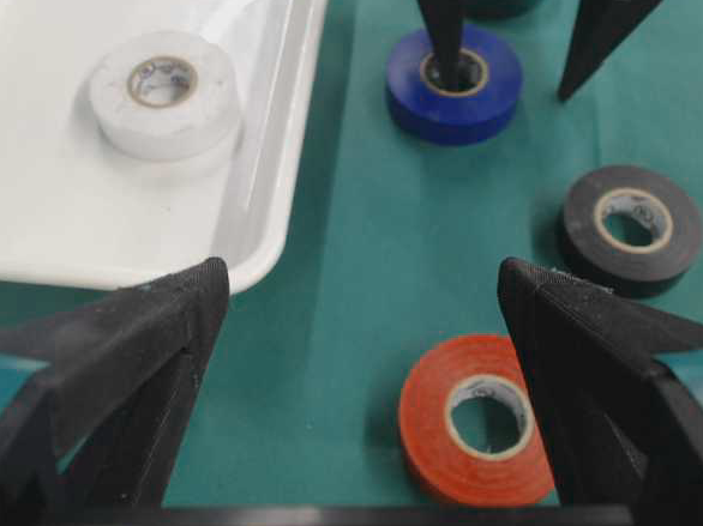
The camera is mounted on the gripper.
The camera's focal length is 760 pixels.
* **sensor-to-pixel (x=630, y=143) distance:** 41.6 centimeters
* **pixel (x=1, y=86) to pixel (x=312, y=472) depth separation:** 10.5 centimeters
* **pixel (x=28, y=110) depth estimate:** 42.2 centimeters
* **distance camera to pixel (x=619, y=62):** 44.6 centimeters
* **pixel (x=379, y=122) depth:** 42.2 centimeters
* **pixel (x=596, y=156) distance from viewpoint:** 41.1 centimeters
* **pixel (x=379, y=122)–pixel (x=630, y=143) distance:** 13.8 centimeters
